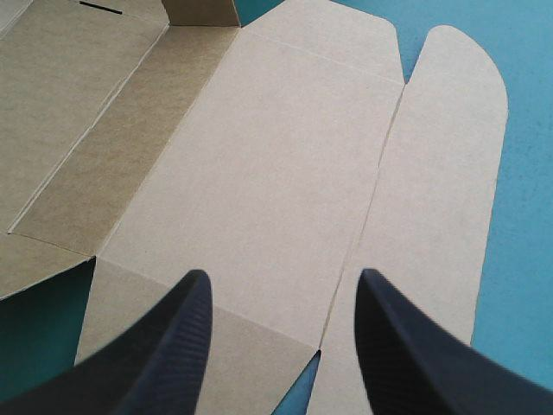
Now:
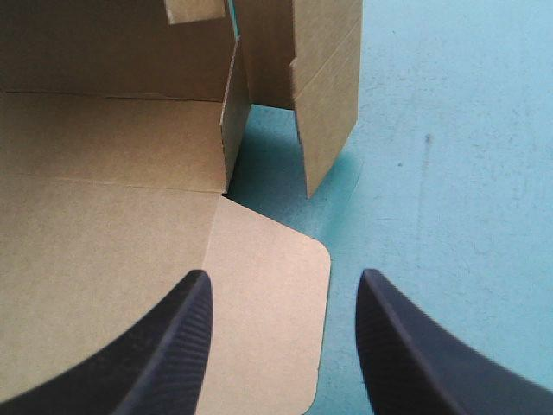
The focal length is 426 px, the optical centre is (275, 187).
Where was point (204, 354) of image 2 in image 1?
on the gripper
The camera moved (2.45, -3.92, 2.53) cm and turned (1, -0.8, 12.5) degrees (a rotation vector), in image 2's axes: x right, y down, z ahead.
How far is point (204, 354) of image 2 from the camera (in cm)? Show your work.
Match in image 1: it moves with the camera, so can't triangulate
Estimated depth ≈ 11.3 cm
